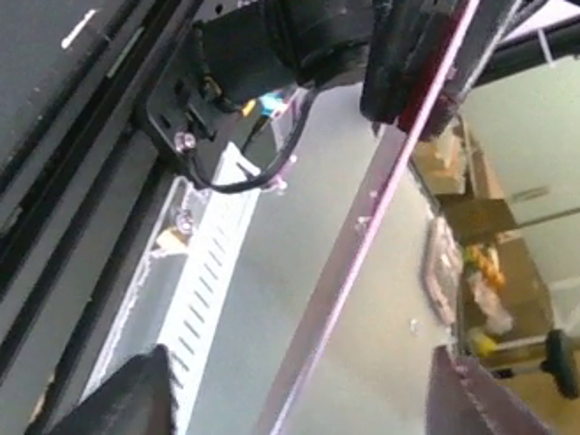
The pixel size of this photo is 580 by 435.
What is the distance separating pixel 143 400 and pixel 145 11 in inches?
16.04

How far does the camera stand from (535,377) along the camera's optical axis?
13.652 ft

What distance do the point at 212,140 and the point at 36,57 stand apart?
0.465 feet

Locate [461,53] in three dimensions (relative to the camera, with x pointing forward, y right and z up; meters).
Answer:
(0.104, 0.026, 0.025)

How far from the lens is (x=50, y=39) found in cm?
35.7

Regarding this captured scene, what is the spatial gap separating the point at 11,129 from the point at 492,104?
3.331 m

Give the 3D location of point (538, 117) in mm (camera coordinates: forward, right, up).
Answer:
(3415, 1244, 504)

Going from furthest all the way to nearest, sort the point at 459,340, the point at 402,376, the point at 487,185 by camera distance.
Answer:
1. the point at 487,185
2. the point at 459,340
3. the point at 402,376

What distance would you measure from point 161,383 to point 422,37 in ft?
0.204

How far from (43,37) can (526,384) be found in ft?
13.895

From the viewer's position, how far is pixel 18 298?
298 mm

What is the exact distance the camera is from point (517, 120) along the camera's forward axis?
3.453 metres

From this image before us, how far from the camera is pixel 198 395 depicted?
0.389 meters

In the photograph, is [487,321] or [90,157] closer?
[90,157]

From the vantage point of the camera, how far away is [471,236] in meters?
3.743

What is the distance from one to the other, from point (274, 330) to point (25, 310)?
21.1 cm

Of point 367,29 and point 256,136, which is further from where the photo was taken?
point 256,136

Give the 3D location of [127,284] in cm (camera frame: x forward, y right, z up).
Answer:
(35.8, -8.2, -3.3)

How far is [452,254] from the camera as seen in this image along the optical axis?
0.964 m

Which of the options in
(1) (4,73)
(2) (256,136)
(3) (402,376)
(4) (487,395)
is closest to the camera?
(4) (487,395)

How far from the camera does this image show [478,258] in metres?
3.809

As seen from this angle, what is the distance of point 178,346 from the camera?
0.380 meters

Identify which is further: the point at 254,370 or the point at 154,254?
the point at 254,370
